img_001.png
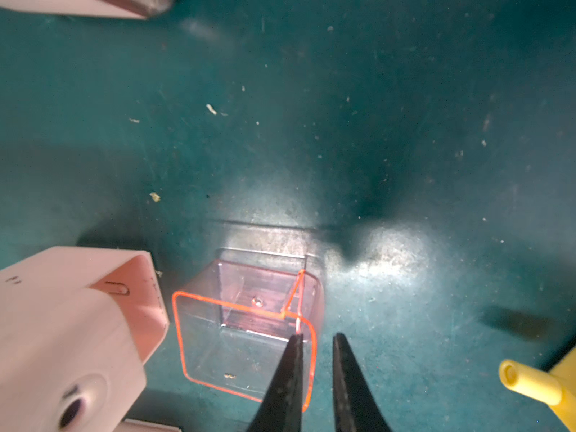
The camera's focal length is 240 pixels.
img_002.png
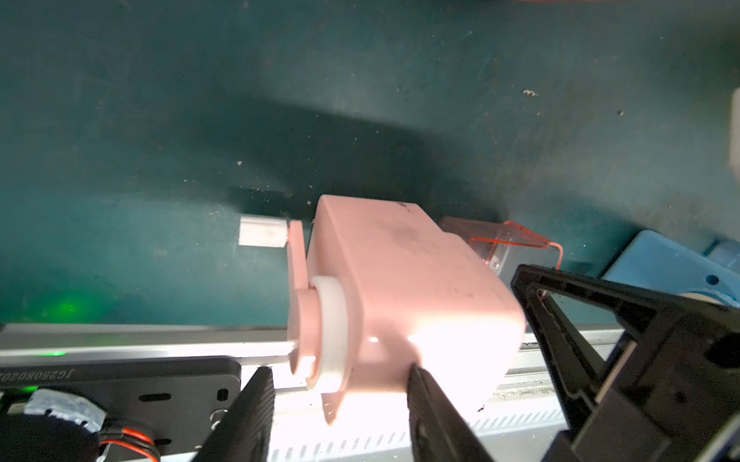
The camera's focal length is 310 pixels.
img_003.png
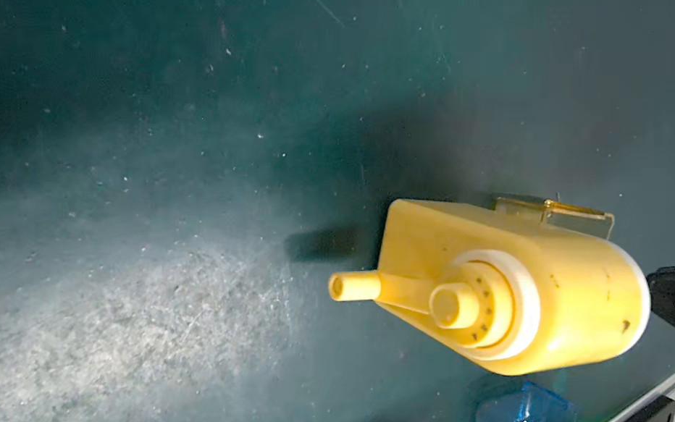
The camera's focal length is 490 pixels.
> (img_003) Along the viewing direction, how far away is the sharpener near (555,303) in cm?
I'd say 17.5 centimetres.
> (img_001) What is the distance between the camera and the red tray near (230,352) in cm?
It's about 15.3 centimetres away.
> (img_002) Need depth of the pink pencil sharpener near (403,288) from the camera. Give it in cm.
About 9.2 centimetres from the camera.
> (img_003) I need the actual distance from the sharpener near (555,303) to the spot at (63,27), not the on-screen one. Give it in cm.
roughly 17.9 centimetres
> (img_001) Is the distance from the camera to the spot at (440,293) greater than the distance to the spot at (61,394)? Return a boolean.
true
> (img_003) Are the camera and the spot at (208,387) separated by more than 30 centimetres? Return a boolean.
false
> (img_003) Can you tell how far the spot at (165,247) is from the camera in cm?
Somewhere near 17.5 centimetres.
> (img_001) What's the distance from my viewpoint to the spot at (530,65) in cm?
The camera is 7.5 centimetres from the spot at (530,65).
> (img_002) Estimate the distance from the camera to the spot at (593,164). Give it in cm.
The camera is 18.0 centimetres from the spot at (593,164).
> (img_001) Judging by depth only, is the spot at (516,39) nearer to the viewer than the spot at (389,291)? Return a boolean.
true
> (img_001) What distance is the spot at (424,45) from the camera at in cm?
It's about 8.0 centimetres away.
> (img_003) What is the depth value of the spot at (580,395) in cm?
About 40.7 centimetres from the camera.
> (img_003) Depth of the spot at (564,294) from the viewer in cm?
Estimated at 17.8 centimetres.
